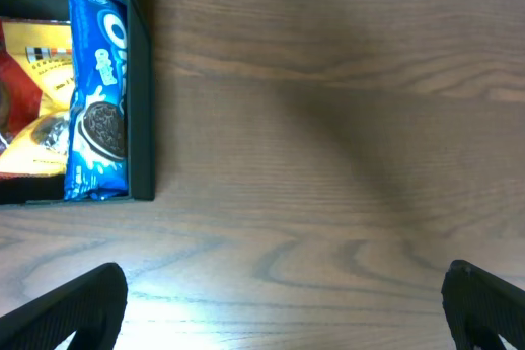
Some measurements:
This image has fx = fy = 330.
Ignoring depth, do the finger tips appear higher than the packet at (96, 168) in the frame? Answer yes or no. no
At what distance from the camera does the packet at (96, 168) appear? 24.2 cm
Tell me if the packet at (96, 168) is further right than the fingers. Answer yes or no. no
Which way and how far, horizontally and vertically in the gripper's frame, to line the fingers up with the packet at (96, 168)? left by 13.8 cm; down by 3.2 cm
